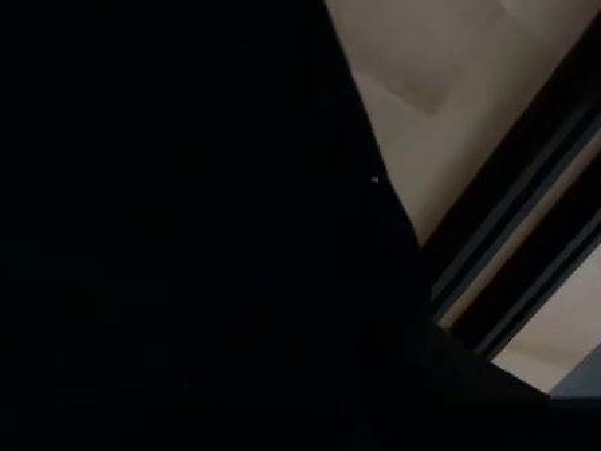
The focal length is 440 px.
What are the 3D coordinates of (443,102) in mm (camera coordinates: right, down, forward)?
(58, -49, 169)

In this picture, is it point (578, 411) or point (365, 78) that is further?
point (365, 78)

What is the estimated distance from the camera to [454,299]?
8.57 inches

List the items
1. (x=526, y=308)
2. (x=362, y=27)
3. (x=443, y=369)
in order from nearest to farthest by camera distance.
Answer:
(x=443, y=369), (x=362, y=27), (x=526, y=308)

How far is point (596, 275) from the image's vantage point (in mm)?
252

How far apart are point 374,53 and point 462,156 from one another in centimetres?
6.3

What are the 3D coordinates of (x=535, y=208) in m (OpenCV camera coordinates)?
(0.115, -0.008, 0.204)

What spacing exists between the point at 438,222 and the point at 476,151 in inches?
1.48

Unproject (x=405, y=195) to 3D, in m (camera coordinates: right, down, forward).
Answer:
(0.048, -0.013, 0.190)

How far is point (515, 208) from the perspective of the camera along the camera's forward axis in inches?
7.63

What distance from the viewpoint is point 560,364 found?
288 millimetres

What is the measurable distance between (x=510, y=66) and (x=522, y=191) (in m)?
0.06

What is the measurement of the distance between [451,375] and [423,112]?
130 mm

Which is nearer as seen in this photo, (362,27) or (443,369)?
(443,369)

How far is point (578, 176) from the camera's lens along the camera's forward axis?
0.20m

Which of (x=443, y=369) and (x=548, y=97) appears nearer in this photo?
(x=443, y=369)

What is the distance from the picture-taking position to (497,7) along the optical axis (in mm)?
153

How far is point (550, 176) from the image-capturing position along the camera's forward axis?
18.5 centimetres

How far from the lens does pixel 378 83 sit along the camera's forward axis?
159mm

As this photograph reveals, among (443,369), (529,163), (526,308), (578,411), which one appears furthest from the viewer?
(526,308)

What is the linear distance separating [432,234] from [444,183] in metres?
0.03

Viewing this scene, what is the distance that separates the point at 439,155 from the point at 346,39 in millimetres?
65

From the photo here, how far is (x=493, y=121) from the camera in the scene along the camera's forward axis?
180mm
